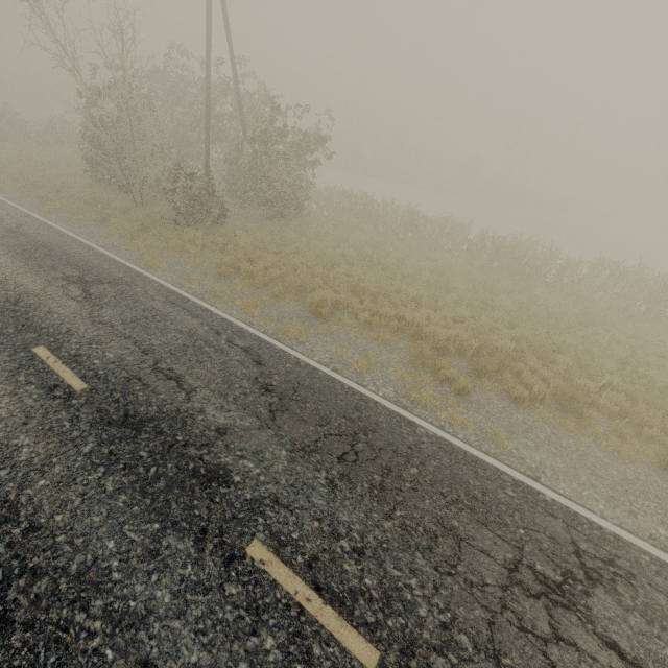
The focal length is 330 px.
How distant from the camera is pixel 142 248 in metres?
12.4

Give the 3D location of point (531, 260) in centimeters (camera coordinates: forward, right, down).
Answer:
(1667, 987, -367)

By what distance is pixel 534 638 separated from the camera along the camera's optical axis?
3674mm

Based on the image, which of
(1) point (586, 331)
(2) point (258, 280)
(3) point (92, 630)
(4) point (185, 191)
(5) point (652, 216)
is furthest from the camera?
(5) point (652, 216)

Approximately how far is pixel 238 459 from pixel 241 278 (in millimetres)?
7513

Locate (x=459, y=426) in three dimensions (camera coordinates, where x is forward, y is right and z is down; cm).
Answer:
(674, 254, 186)

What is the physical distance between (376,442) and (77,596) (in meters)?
4.20

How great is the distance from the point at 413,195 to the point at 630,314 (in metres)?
31.5

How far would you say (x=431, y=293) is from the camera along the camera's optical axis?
12164mm

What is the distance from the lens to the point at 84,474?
4504mm

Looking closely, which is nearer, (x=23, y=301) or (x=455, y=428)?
(x=455, y=428)

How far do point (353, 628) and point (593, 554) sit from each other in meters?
3.60

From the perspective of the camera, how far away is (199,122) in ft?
66.5

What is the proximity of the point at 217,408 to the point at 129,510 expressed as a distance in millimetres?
1974

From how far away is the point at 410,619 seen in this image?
3648 millimetres

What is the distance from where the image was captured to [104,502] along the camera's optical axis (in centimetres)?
423

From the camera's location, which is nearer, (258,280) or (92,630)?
(92,630)

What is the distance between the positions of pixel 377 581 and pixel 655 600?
11.9ft

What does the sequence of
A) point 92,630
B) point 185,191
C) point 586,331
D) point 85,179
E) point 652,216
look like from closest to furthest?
point 92,630 < point 586,331 < point 185,191 < point 85,179 < point 652,216

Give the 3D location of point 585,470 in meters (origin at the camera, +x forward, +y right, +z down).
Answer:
(6.25, 4.70, 2.55)

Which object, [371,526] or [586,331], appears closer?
[371,526]

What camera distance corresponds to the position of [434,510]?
15.8 feet
